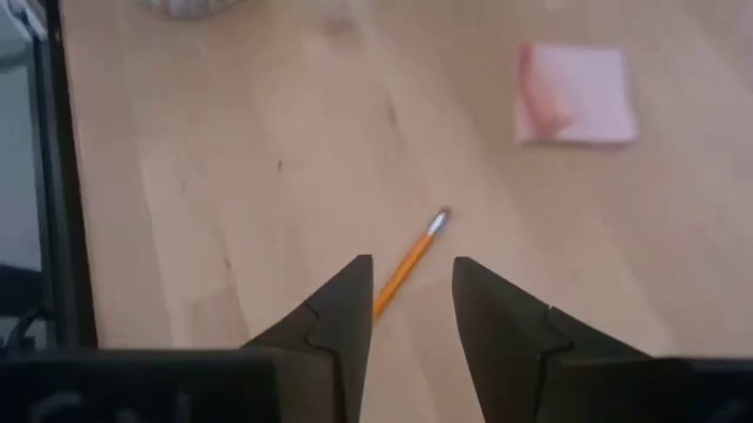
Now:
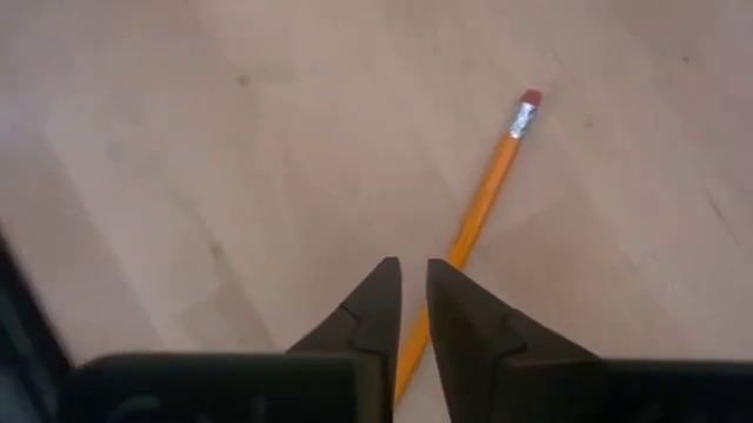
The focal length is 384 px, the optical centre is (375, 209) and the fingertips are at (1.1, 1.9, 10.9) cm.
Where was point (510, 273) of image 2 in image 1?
[414, 316]
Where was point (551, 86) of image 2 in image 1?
[457, 207]
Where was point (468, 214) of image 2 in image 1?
[395, 274]
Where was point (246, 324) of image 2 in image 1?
[232, 321]
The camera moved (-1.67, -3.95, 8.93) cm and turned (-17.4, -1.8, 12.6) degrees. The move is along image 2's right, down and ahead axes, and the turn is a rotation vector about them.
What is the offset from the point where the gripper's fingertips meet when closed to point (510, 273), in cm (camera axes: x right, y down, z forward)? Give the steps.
Match in image 1: (414, 316)
Lens distortion: small
Corrected for the turn = (414, 316) rotated by (17.4, 1.8, -12.6) degrees = (434, 186)
Parallax in y = 186 - 273 = -87 px
Pixels from centre = 186 - 209 = -23 px
Depth = (focal length * move down - pixels from centre * move ahead) / parallax = (384 * (-3.95) - (-23) * 8.93) / (-87) = (-1516.8 - (-205.39)) / (-87) = -1311.41 / (-87) = 15.1 cm
Right of the camera = (x - centre x) * depth / focal length = (510 - 375) * 15.1 / 384 = 5.3 cm
Down from the camera = (y - centre y) * depth / focal length = (273 - 209) * 15.1 / 384 = 2.5 cm
Offset = (right, down, depth) - fingertips = (5.3, 2.5, 15.1) - (1.1, 1.9, 10.9) = (4.2, 0.6, 4.2) cm
Would the fingertips close on that exact spot? no
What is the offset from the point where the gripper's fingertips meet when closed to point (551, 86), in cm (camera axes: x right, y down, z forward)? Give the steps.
Match in image 1: (457, 207)
Lens distortion: small
Corrected for the turn = (457, 207) rotated by (17.4, 1.8, -12.6) degrees = (459, 66)
Parallax in x = 459 - 551 = -92 px
Pixels from centre = 459 - 375 = 84 px
Depth = (focal length * move right - pixels from centre * move ahead) / parallax = (384 * (-1.67) - 84 * 8.93) / (-92) = (-641.28 - 750.12) / (-92) = -1391.4 / (-92) = 15.1 cm
Right of the camera = (x - centre x) * depth / focal length = (551 - 375) * 15.1 / 384 = 6.9 cm
Down from the camera = (y - centre y) * depth / focal length = (86 - 209) * 15.1 / 384 = -4.8 cm
Offset = (right, down, depth) - fingertips = (6.9, -4.8, 15.1) - (1.1, 1.9, 10.9) = (5.8, -6.7, 4.2) cm
Would the fingertips close on that exact spot? no
